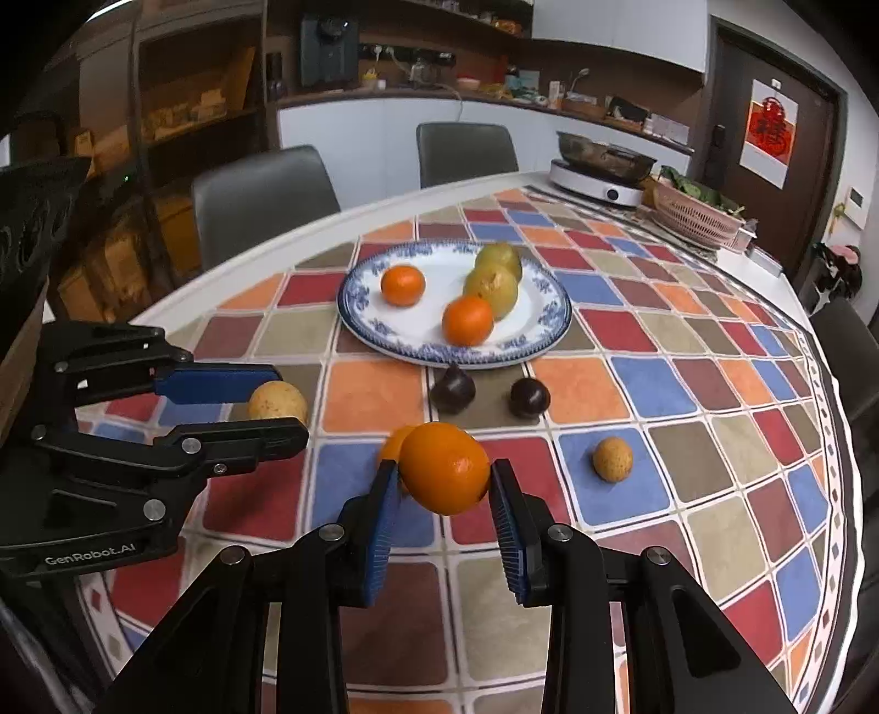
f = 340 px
Tell me how far into the scene the green fruit at (493, 283) sits, measured from the camera.
(1) 41.8 centimetres
(2) 16.7 centimetres
(3) 10.5 centimetres
(4) 26.4 centimetres
4
Let's figure out how wide the small orange at (404, 283) is.
(1) 11.3 centimetres
(2) 3.9 centimetres
(3) 6.7 centimetres
2
Can you measure the small orange at (404, 283) to the plate at (404, 333)?
(1) 4.8 centimetres
(2) 9.3 centimetres
1
